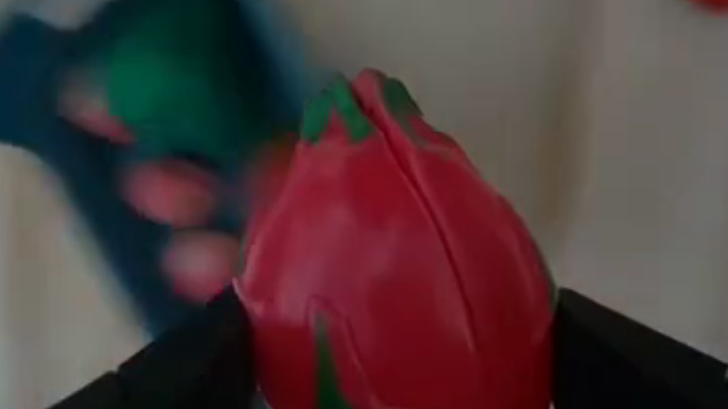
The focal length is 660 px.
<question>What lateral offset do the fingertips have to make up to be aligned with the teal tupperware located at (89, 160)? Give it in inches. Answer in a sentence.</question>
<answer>The TCP must translate sideways to align with the teal tupperware located at (89, 160), by 4.1 in to the left.</answer>
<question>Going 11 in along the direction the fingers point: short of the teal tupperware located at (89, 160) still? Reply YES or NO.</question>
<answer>NO</answer>
